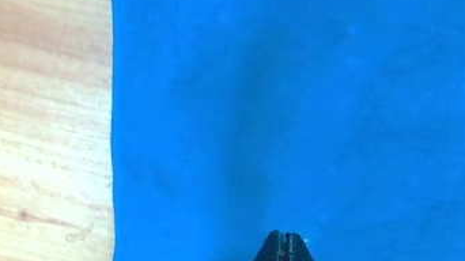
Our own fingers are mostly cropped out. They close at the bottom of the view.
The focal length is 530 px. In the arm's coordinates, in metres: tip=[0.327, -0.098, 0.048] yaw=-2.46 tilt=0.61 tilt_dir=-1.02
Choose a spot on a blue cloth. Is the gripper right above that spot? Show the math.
Blue cloth: at (431, 63)
Spot straight below the gripper: (278, 224)
Gap right in the picture ~ 0.045 m
Gap up in the picture ~ 0.051 m
Picture right, in the arm's axes = (cos(yaw), sin(yaw)) = (cos(-2.46), sin(-2.46)) = (-0.777, -0.630)
Picture up, in the arm's axes = (-sin(yaw), cos(yaw)) = (0.630, -0.777)
Move = gap right * picture right + gap up * picture up = 0.045 * (-0.777, -0.630) + 0.051 * (0.630, -0.777) = (-0.003, -0.068) m
Goal = tip + move = (0.327, -0.098) + (-0.003, -0.068) = (0.324, -0.166) m
Distance to move = sqrt((-0.003)**2 + (-0.068)**2) = 0.068 m
Lined up (within 0.02 m)? 0.068 >= 0.02, so no
